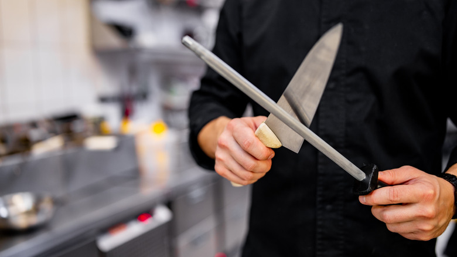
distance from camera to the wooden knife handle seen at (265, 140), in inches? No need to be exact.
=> 27
